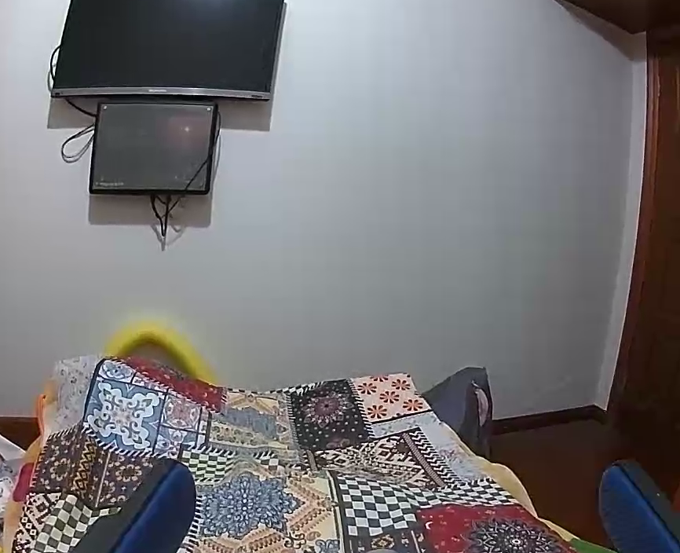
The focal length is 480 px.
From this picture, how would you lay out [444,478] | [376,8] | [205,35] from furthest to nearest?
[376,8] > [205,35] > [444,478]

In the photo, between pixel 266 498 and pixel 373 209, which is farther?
pixel 373 209

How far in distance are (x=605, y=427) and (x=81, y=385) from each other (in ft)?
7.332

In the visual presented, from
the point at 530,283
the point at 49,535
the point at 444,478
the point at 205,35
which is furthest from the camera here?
the point at 530,283

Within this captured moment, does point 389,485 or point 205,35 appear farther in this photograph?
point 205,35

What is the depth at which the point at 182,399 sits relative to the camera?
0.793 m

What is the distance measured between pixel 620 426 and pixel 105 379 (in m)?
2.184

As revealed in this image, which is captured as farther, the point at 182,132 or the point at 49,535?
the point at 182,132

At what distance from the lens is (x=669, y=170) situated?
1737mm

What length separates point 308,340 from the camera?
1696 mm

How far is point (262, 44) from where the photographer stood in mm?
1435

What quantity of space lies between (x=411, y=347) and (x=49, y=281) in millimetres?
1341

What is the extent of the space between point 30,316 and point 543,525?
160.6 centimetres

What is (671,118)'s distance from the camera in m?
1.703

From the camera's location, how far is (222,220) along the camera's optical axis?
1.553m

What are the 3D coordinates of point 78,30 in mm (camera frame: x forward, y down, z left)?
(1246, -806, 861)

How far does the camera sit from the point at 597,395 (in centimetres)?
216.5

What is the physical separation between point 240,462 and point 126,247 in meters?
1.007

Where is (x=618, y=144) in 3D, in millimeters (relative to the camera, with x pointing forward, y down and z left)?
(1952, -663, -1287)

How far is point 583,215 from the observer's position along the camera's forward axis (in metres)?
1.954

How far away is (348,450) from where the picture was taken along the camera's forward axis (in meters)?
0.837

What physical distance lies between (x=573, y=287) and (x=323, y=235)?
1174 mm

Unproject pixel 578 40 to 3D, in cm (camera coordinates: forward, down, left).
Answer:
(181.0, -110.6, -103.2)
